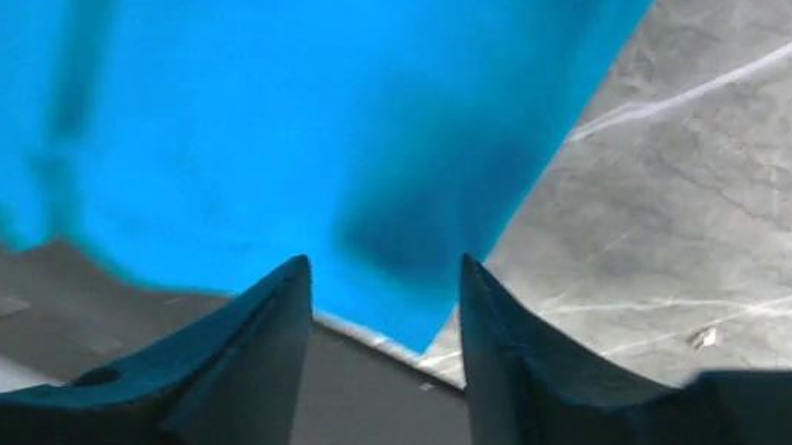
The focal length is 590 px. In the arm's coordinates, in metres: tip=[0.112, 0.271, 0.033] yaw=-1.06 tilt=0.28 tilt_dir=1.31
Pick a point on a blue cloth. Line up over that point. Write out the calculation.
Blue cloth: at (206, 60)
Where the gripper would land: (393, 238)
Error right in the picture ≈ -0.042 m
Error up in the picture ≈ 0.048 m
Picture right, in the arm's axes = (cos(yaw), sin(yaw)) = (cos(-1.06), sin(-1.06)) = (0.489, -0.872)
Picture up, in the arm's axes = (-sin(yaw), cos(yaw)) = (0.872, 0.489)
Move = error right × picture right + error up × picture up = -0.042 × (0.489, -0.872) + 0.048 × (0.872, 0.489) = (0.021, 0.060) m
Target = tip + move = (0.112, 0.271) + (0.021, 0.060) = (0.133, 0.331) m
Distance to move = √(0.021² + 0.060²) = 0.064 m
Lined up before moving (within 0.02 m)? 0.064 ≥ 0.02, so no
